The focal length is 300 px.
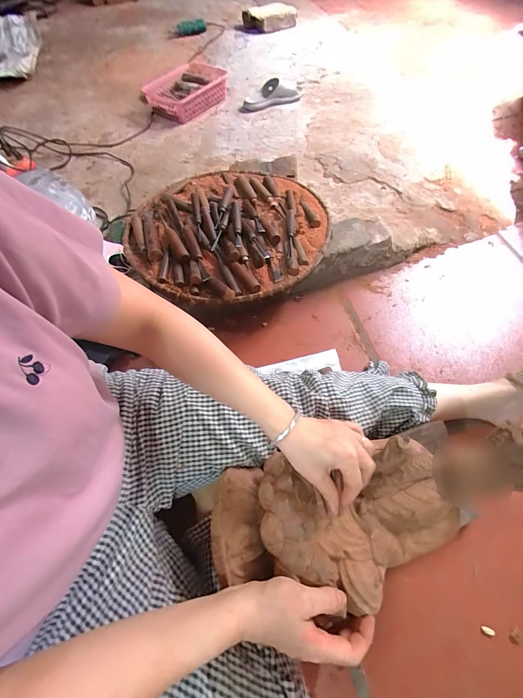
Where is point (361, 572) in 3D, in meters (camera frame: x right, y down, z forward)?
(0.115, 0.259, 0.344)

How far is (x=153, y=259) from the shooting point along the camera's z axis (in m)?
0.695

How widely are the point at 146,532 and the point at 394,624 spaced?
1.373 feet

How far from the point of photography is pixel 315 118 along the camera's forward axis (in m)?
1.165

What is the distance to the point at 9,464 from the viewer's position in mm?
207

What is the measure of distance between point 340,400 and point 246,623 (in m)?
0.314

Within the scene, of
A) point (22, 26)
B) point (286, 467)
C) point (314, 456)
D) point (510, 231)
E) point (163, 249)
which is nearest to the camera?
point (314, 456)

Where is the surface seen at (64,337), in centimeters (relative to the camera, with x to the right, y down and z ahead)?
(-16.6, -1.0, 25.1)

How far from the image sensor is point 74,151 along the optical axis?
3.450 ft

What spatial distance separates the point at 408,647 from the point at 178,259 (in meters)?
0.817

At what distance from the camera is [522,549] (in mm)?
508

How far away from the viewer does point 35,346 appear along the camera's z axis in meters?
0.222

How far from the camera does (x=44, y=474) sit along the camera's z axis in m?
0.229

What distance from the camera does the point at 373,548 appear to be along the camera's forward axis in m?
0.367

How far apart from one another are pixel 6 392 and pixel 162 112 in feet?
4.595

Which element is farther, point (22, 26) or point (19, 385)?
point (22, 26)

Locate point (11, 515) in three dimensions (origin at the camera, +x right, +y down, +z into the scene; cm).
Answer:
(-18.0, 12.0, 21.4)

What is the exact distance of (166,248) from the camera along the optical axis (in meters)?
0.717

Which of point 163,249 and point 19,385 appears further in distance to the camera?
point 163,249

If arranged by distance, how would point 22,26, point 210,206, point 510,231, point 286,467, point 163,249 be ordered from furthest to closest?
1. point 22,26
2. point 510,231
3. point 210,206
4. point 163,249
5. point 286,467

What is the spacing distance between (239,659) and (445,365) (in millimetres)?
640

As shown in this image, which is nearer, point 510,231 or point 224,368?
point 224,368

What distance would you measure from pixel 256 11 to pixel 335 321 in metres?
2.081
